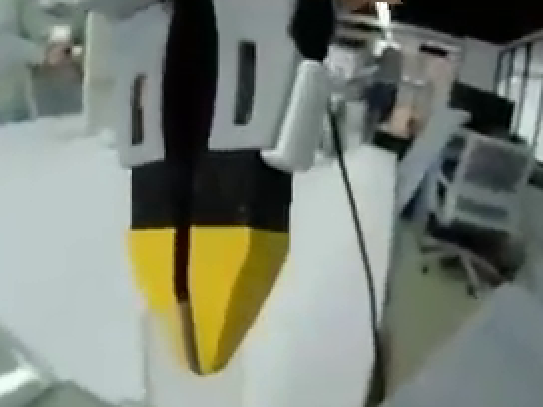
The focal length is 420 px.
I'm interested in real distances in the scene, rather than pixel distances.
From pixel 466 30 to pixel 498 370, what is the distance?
19.331ft

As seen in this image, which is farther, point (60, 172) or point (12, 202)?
point (60, 172)

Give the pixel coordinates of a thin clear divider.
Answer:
(168, 392)

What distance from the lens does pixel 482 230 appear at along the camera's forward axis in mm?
2544

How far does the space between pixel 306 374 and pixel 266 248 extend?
0.926 ft

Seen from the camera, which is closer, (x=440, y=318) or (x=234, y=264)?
(x=234, y=264)

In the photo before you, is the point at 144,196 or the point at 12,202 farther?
the point at 12,202

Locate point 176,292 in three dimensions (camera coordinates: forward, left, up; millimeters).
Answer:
(123, 28, -27)

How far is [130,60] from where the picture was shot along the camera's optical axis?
144 millimetres

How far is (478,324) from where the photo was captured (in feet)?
0.899

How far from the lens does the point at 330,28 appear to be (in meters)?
0.131

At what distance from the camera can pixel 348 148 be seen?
1546 mm

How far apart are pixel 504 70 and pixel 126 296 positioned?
19.259ft

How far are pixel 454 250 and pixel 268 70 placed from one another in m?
2.881

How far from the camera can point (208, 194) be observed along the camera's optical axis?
0.396ft

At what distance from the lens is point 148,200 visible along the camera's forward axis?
0.133 meters

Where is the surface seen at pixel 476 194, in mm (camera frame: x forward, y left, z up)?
(2487, -1316, 86)

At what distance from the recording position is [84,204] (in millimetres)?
642
